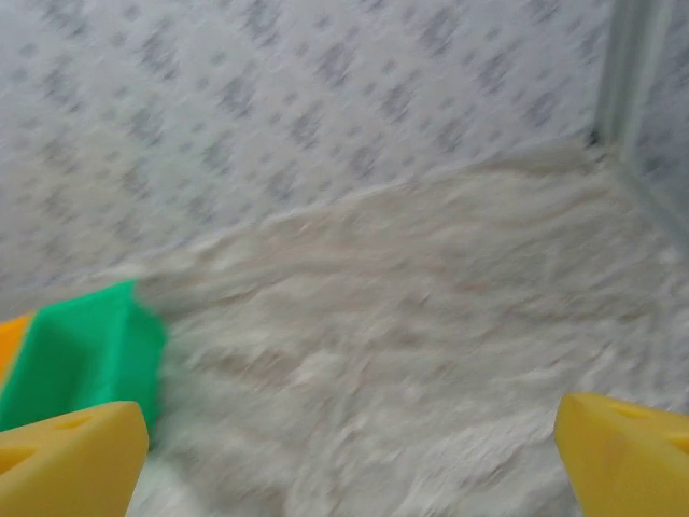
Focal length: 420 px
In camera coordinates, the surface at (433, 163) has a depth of 56.1 cm.
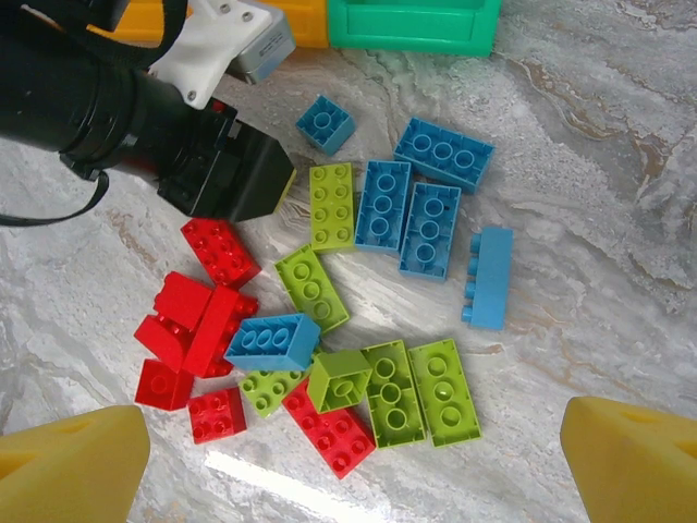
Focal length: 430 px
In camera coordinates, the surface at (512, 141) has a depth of 31.0 cm.
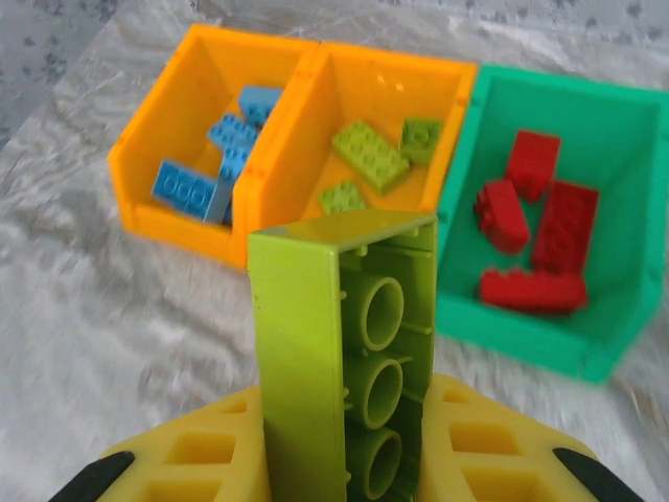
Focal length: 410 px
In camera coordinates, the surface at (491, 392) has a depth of 27.3 cm.
